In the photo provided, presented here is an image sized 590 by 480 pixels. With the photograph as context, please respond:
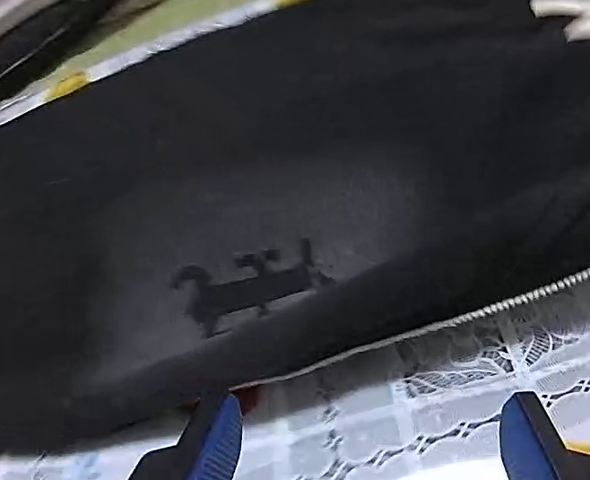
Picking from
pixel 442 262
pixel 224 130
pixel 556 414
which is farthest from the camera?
pixel 224 130

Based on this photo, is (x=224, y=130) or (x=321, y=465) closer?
(x=321, y=465)

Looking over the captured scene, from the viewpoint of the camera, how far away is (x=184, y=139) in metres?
0.285

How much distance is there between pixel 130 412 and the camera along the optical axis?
0.199 metres

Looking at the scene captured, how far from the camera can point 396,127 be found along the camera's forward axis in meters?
0.247

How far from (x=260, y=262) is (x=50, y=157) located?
0.241 meters

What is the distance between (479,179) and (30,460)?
0.721 feet

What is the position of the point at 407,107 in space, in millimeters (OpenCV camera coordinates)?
(52, -63, 252)

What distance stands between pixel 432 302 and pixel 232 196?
112mm

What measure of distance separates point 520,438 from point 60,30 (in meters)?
0.672

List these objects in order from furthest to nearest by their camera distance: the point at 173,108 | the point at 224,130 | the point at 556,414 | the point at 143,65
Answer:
the point at 143,65 → the point at 173,108 → the point at 224,130 → the point at 556,414

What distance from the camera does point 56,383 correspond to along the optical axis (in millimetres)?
215

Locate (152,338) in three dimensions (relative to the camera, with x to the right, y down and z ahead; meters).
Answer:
(-0.058, 0.039, 0.216)

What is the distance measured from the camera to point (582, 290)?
185 mm

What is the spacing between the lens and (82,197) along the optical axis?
0.929 ft

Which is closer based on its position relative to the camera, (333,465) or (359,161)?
(333,465)

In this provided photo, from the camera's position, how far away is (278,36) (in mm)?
399

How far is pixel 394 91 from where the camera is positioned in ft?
0.852

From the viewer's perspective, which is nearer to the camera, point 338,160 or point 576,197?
point 576,197

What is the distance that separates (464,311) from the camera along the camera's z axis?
0.175 m

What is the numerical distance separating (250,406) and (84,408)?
2.72 inches

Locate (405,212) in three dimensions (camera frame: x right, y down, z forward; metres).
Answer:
(0.044, -0.011, 0.217)
